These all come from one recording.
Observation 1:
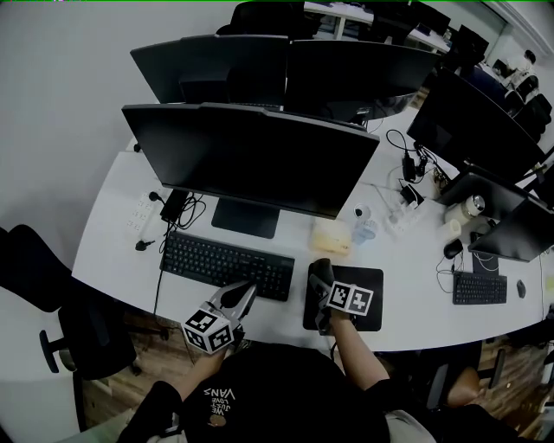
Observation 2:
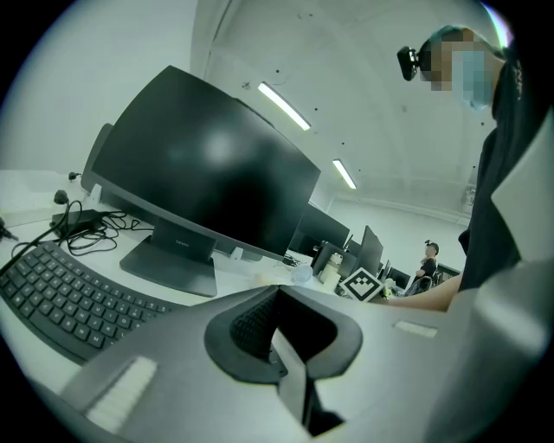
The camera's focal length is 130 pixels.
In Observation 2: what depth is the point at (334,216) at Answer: 4.48 metres
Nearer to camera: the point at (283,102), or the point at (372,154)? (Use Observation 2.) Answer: the point at (283,102)
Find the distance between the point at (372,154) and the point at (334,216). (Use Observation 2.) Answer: 2.40 metres
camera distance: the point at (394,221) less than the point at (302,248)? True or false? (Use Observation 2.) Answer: false
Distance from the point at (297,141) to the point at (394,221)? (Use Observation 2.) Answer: 3.72 metres
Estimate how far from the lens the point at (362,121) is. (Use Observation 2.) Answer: 2.00 metres
